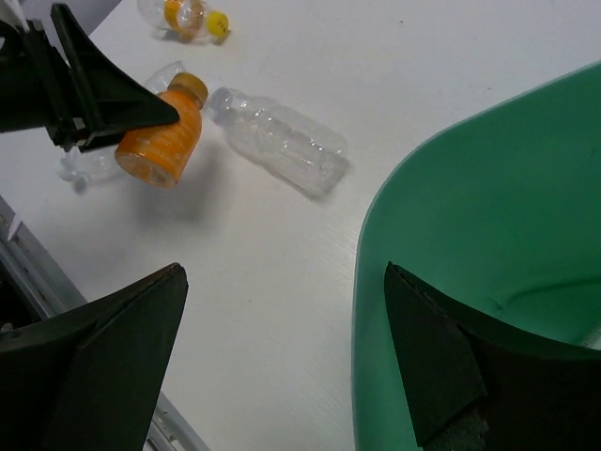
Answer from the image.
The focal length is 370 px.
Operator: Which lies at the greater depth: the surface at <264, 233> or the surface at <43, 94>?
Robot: The surface at <264, 233> sits farther back.
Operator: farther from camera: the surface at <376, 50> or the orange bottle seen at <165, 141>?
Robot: The surface at <376, 50> is the farther one.
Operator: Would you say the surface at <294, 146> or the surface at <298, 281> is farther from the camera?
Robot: The surface at <294, 146> is deeper.
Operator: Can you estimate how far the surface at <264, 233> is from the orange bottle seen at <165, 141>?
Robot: It comes to 14.5 centimeters.
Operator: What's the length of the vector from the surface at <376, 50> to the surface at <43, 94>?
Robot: Best guess: 37.3 centimeters.
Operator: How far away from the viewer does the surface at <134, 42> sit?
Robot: About 61.7 centimeters from the camera.
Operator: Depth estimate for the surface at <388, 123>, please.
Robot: It's about 42.9 centimeters away.
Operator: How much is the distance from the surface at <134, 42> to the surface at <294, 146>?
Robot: Best guess: 38.4 centimeters.
